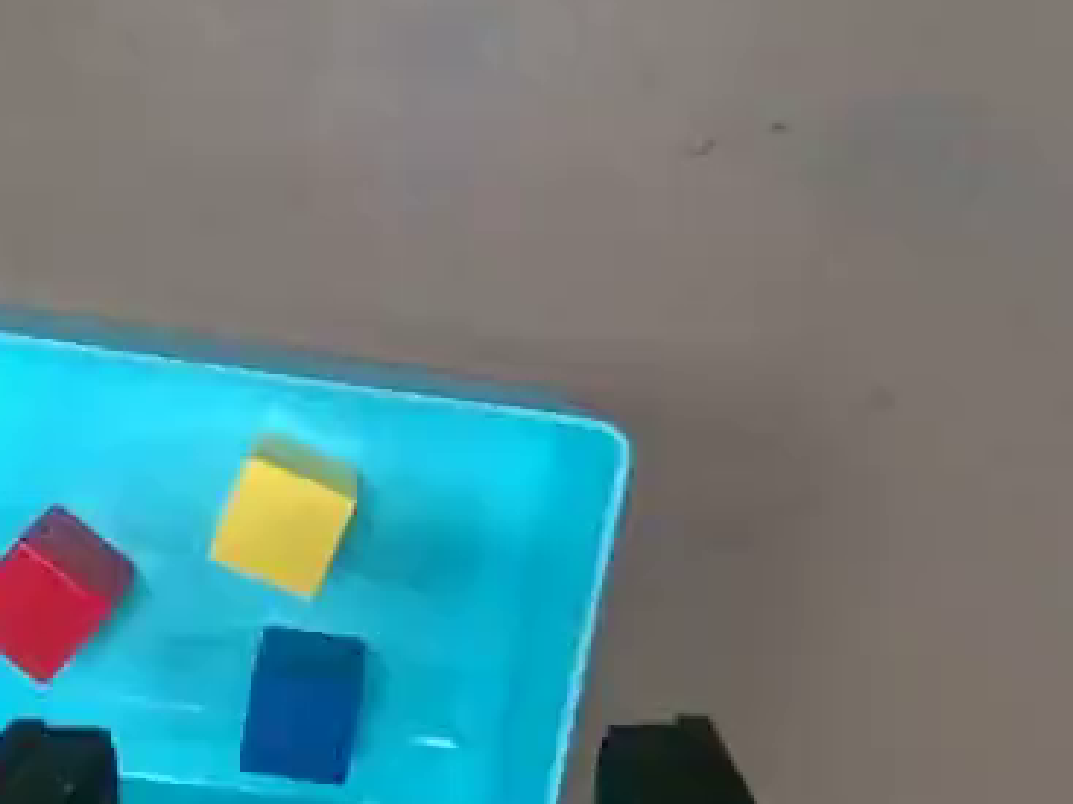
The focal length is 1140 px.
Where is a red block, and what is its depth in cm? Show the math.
Location: (59, 580)
Edge pixels: (0, 653), (97, 536)
Apparent span = sqrt((97 - 0)^2 + (653 - 536)^2) = 152 px
Real span ≈ 6.5 cm
Depth = focal length * real span / apparent span = 1140 * 6.5 / 152 = 48.8 cm
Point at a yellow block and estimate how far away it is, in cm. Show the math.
Location: (293, 492)
Edge pixels: (259, 578), (313, 454)
Apparent span = sqrt((313 - 259)^2 + (578 - 454)^2) = 135 px
Real span ≈ 5.8 cm
Depth = focal length * real span / apparent span = 1140 * 5.8 / 135 = 49.0 cm
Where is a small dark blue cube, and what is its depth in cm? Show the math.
Location: (305, 679)
Edge pixels: (292, 775), (316, 634)
Apparent span = sqrt((316 - 292)^2 + (775 - 634)^2) = 143 px
Real span ≈ 6.4 cm
Depth = focal length * real span / apparent span = 1140 * 6.4 / 143 = 51.0 cm
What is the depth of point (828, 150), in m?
0.51
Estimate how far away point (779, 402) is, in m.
0.53
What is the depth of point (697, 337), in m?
0.52
